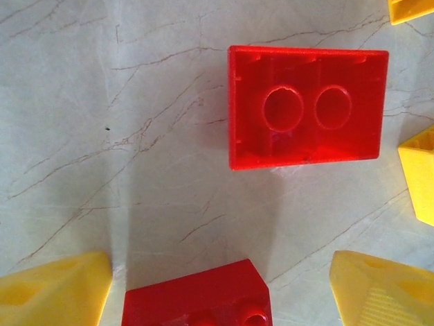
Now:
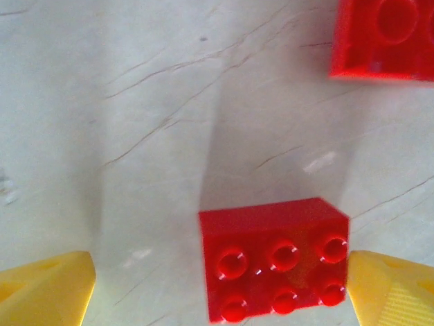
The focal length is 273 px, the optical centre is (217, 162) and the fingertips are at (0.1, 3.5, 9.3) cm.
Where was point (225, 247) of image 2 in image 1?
out of view
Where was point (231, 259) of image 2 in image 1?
out of view
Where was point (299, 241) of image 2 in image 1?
[221, 318]
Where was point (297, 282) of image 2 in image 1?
out of view
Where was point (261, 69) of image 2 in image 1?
[172, 149]
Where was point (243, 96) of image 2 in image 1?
[156, 177]
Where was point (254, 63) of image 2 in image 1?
[164, 145]
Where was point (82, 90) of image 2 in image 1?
out of view
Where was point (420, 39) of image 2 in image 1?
[309, 124]
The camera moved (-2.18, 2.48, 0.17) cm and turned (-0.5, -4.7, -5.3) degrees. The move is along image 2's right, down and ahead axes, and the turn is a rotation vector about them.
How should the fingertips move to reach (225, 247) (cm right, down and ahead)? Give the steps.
Same point in image 1: out of view, so can't triangulate
Depth by eye ≈ 8.1 cm
Right of the camera = (x - centre x) · depth / focal length = (225 - 217) · 8.1 / 273 = 0.2 cm
Down from the camera = (y - centre y) · depth / focal length = (247 - 162) · 8.1 / 273 = 2.5 cm
Offset = (right, down, depth) - fingertips = (0.2, 2.5, 8.1) - (0.1, 3.5, 9.3) = (0.1, -1.0, -1.2) cm
Would the fingertips close on that exact spot? maybe
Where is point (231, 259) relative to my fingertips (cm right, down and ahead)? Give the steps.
Same point in image 1: out of view, so can't triangulate
Depth by eye ≈ 8.1 cm
Right of the camera = (x - centre x) · depth / focal length = (231 - 217) · 8.1 / 273 = 0.4 cm
Down from the camera = (y - centre y) · depth / focal length = (259 - 162) · 8.1 / 273 = 2.9 cm
Offset = (right, down, depth) - fingertips = (0.4, 2.9, 8.1) - (0.1, 3.5, 9.3) = (0.3, -0.6, -1.2) cm
Would the fingertips close on that exact spot? maybe
